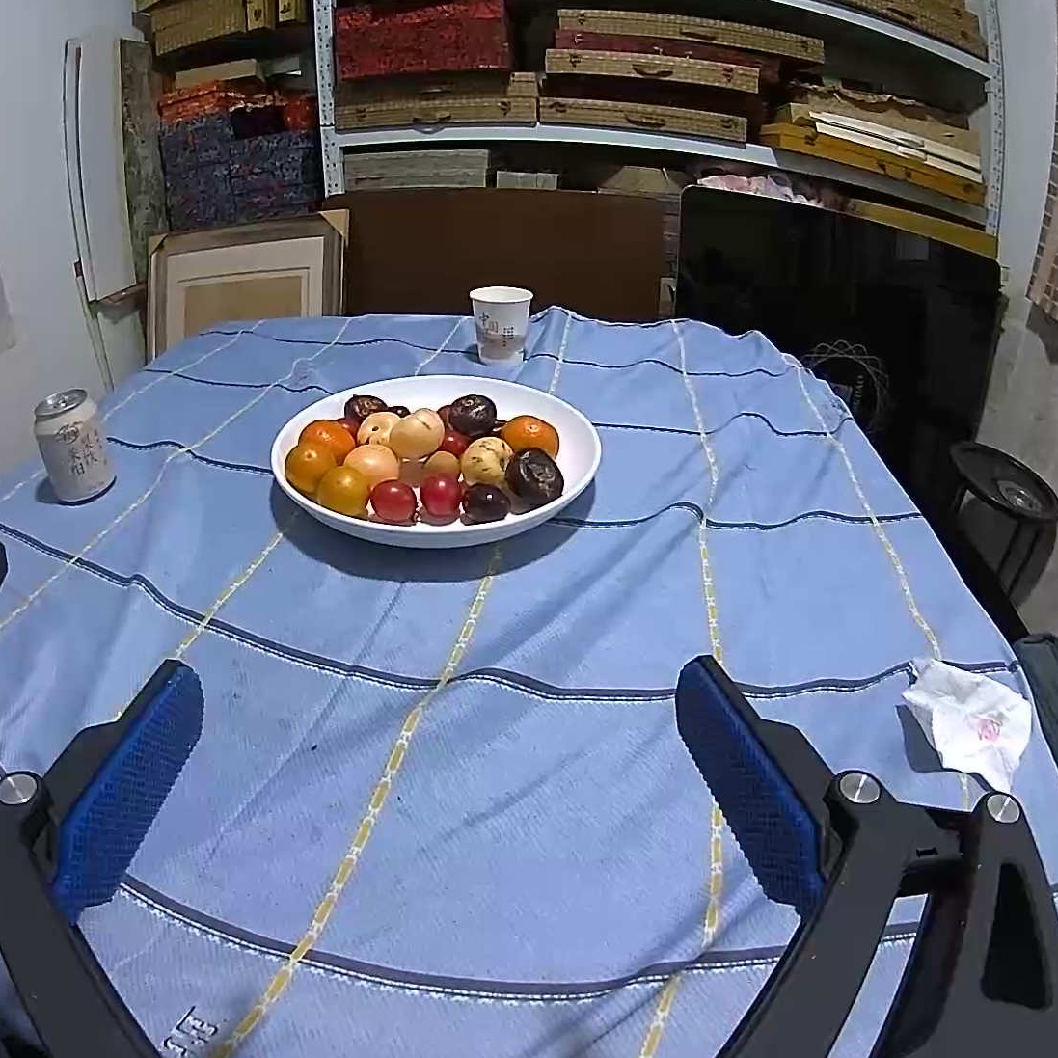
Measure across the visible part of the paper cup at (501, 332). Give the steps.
True size ~ 9.1 cm
Opposite edges: (501, 286), (501, 363)
Size in pixels = 363 - 286 = 77 px
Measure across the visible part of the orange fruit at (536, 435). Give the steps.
True size ~ 4.5 cm
Opposite edges: (501, 431), (558, 438)
Size in pixels = sqrt((558 - 501)**2 + (438 - 431)**2) = 57 px
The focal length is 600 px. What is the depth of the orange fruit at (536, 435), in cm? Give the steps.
Distance = focal length * true size / size in pixels = 600 * 4.5 / 57 = 47.4 cm
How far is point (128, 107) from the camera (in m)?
1.32
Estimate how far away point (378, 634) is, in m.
0.34
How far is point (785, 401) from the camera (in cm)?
56.6
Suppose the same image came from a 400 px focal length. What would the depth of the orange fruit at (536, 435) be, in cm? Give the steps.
Distance = focal length * true size / size in pixels = 400 * 4.5 / 57 = 31.6 cm
